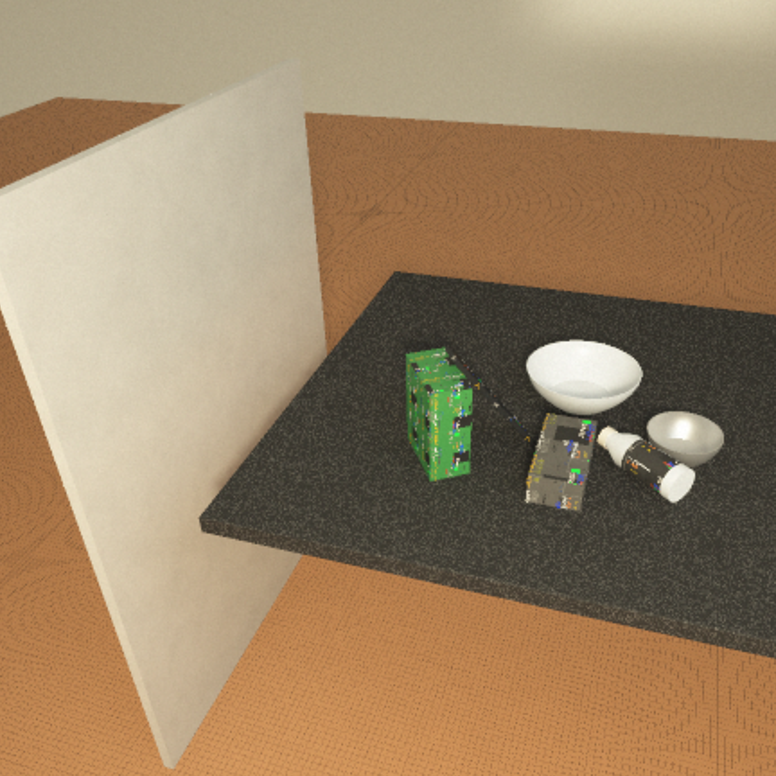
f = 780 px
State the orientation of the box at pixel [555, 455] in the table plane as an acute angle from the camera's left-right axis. About 71°.
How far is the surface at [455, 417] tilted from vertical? About 0°.
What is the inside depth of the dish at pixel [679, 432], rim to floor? About 0.04 metres.
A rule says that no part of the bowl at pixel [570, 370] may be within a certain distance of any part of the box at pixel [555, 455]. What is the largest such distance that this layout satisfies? About 0.04 metres.
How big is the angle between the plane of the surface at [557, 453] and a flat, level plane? About 0°.
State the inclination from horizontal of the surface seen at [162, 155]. About 90°.
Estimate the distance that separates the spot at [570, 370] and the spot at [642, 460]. About 0.29 metres.
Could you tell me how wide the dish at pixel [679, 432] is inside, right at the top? About 0.10 metres.
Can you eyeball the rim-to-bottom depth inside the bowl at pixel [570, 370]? About 0.05 metres.
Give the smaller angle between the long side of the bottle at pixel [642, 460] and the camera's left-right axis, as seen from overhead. About 57°.
